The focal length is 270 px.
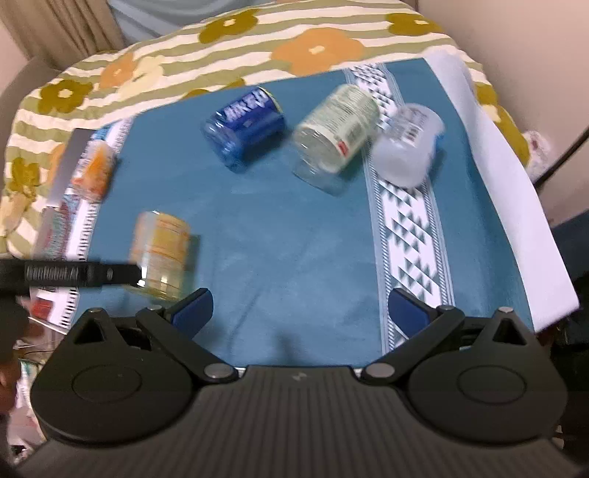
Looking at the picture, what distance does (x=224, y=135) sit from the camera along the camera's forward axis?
0.273 metres

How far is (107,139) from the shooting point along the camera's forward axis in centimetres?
41.7

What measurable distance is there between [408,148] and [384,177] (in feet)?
0.169

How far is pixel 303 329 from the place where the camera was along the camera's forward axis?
0.757 feet

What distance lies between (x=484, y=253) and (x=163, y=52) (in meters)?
1.231

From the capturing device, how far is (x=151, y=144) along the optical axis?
0.378 m

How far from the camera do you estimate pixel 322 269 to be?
25.2 centimetres

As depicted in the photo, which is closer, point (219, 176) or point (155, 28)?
point (219, 176)

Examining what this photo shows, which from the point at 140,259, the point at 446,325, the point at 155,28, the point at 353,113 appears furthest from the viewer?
the point at 155,28

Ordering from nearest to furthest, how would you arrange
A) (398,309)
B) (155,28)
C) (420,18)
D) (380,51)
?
(398,309), (380,51), (420,18), (155,28)

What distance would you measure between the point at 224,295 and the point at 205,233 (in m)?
0.075

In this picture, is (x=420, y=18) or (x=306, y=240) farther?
(x=420, y=18)

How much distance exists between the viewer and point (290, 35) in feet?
2.502

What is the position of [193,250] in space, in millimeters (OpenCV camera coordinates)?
(-114, 27, 284)

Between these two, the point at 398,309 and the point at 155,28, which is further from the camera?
the point at 155,28

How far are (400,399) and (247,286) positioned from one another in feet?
0.732

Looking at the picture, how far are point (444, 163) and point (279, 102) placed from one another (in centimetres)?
23.5

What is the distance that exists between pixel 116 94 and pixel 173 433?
4.090 ft

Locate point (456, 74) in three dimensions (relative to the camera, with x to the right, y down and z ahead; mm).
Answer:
(225, -215, 297)

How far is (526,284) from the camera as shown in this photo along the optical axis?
0.529 ft

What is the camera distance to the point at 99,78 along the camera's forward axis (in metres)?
0.940

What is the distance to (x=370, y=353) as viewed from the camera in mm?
212

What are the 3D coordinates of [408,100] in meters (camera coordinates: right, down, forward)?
(0.150, -0.171, 0.325)
